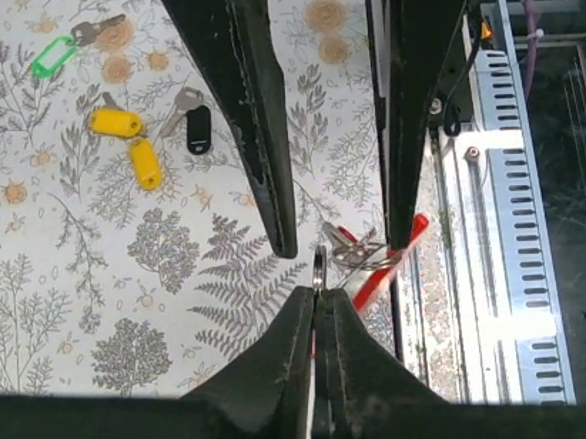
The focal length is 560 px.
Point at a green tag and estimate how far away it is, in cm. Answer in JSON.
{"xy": [63, 44], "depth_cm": 52.1}
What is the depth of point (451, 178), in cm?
47.7
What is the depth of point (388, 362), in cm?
9.1
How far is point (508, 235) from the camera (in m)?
0.461
